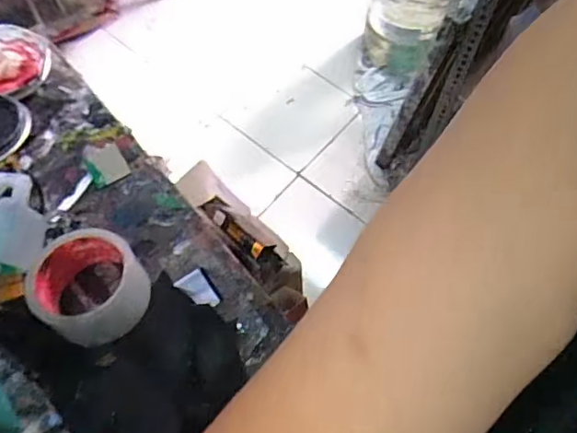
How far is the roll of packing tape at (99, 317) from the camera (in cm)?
48.2
